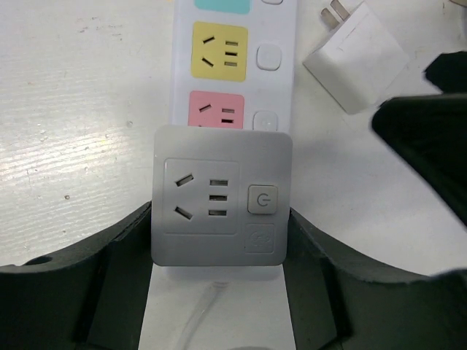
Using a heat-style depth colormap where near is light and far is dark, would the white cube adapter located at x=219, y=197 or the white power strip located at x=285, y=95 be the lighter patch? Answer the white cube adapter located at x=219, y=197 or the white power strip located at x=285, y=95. The white cube adapter.
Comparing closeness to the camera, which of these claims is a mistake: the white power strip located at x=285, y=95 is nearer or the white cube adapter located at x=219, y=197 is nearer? The white power strip is nearer.
